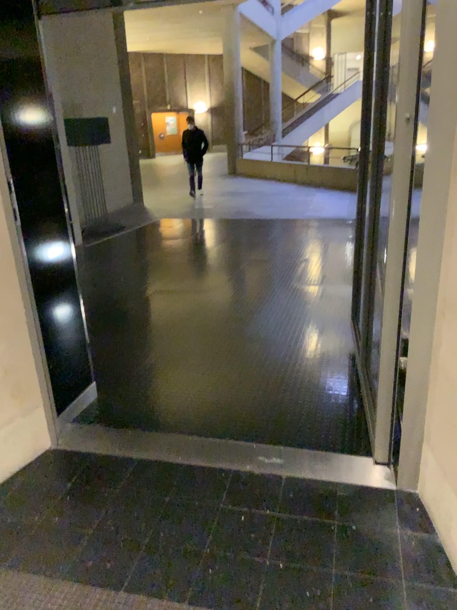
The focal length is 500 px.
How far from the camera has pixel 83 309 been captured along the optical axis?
248 cm

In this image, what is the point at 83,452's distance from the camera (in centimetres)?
209

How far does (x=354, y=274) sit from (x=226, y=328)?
112cm

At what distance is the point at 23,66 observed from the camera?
6.24 feet

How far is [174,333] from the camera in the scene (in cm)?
331

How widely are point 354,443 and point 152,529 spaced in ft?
2.94

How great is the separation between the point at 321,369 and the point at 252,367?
38 centimetres

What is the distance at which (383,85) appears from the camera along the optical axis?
2.12 metres

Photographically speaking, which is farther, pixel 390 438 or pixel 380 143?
pixel 380 143

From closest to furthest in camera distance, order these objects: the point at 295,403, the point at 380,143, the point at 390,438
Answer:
the point at 390,438
the point at 380,143
the point at 295,403

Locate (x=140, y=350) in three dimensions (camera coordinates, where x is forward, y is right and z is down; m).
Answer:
(3.11, -0.54, 0.32)

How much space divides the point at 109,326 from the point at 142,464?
127cm

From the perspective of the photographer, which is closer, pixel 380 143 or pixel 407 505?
pixel 407 505

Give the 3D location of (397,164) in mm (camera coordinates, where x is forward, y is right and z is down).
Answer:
(1528, 515, -405)

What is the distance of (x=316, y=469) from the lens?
1.94 metres

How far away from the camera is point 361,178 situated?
2271 mm

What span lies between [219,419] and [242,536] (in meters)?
0.73

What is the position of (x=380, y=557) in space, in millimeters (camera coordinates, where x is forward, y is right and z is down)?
(1543, 469, 793)

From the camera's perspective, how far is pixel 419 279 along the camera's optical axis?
1547 mm

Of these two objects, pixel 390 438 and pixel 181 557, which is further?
pixel 390 438

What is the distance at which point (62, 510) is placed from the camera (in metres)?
1.79

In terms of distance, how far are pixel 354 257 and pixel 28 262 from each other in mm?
1464

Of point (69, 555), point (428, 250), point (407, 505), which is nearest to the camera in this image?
point (428, 250)
